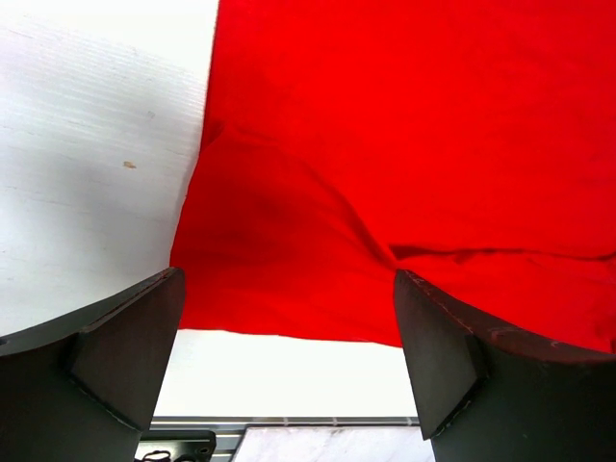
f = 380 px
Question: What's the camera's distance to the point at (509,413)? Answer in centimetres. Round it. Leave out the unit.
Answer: 7

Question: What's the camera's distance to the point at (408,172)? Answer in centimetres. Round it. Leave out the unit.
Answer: 25

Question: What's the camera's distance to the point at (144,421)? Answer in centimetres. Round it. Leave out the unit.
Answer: 12

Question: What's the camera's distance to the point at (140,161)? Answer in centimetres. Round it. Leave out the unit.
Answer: 20

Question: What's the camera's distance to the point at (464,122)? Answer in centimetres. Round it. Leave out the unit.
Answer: 24

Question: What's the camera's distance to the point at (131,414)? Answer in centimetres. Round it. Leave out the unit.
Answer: 11

